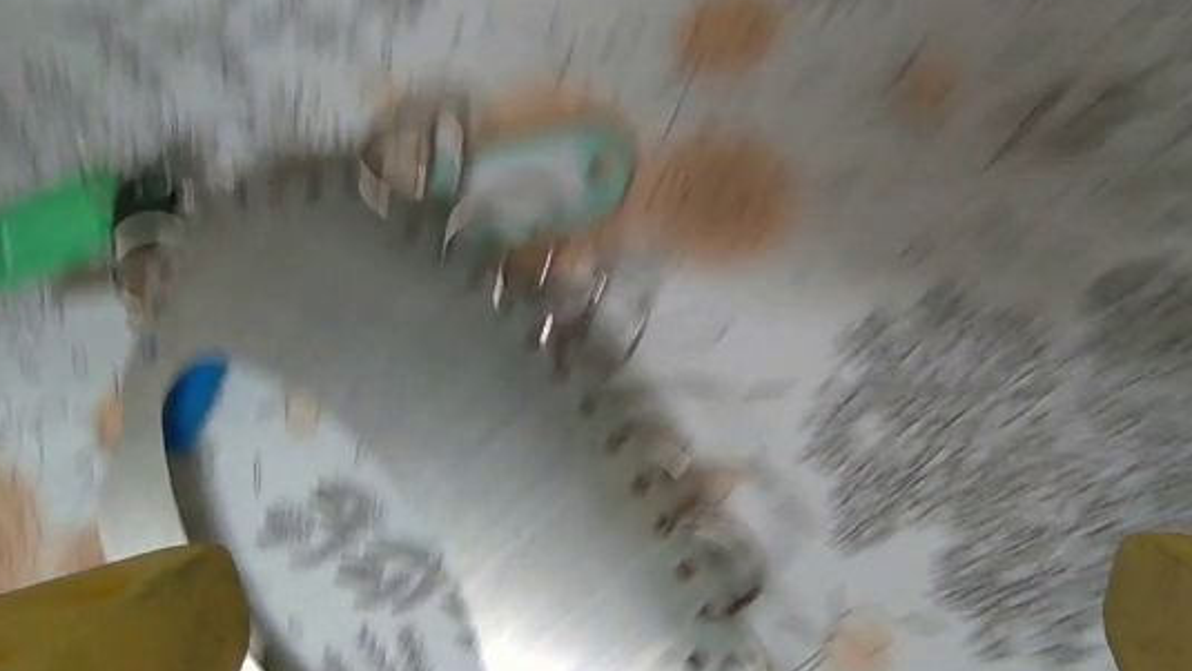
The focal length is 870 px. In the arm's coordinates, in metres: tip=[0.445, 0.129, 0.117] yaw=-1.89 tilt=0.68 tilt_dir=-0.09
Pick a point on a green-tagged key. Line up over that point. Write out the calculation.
Green-tagged key: pixel (52, 232)
Spot straight below the gripper: (752, 512)
Error right in the picture: about -0.177 m
Error up in the picture: about 0.070 m
Picture right, in the arm's axes = (cos(yaw), sin(yaw)) = (cos(-1.89), sin(-1.89)) = (-0.314, -0.949)
Picture up, in the arm's axes = (-sin(yaw), cos(yaw)) = (0.949, -0.314)
Move = error right * picture right + error up * picture up = -0.177 * (-0.314, -0.949) + 0.070 * (0.949, -0.314) = (0.122, 0.146) m
Target = tip + move = (0.445, 0.129) + (0.122, 0.146) = (0.567, 0.275) m
Length of the move = sqrt(0.122^2 + 0.146^2) = 0.190 m
Lined up before the move (within 0.02 m)? 0.190 >= 0.02, so no
